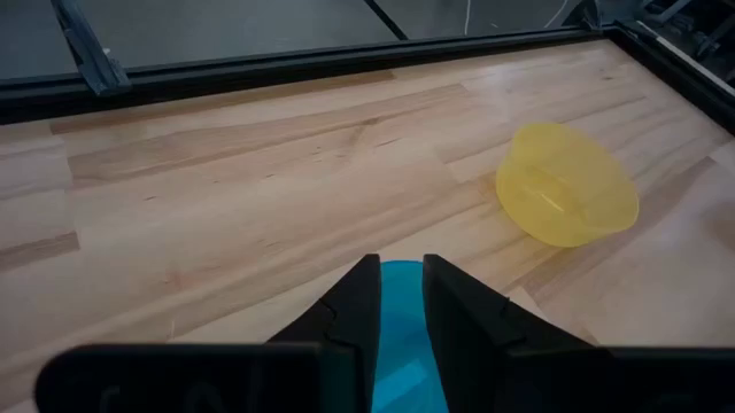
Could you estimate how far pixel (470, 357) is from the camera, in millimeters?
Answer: Approximately 69 millimeters.
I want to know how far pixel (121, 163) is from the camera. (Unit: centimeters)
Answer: Approximately 24.8 centimeters.
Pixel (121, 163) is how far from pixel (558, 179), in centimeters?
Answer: Approximately 37.8 centimeters.
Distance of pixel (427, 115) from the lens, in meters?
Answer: Approximately 0.374 meters.
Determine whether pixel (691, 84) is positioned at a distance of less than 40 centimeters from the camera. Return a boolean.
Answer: False
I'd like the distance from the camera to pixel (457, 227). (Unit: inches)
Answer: Approximately 11.8 inches.
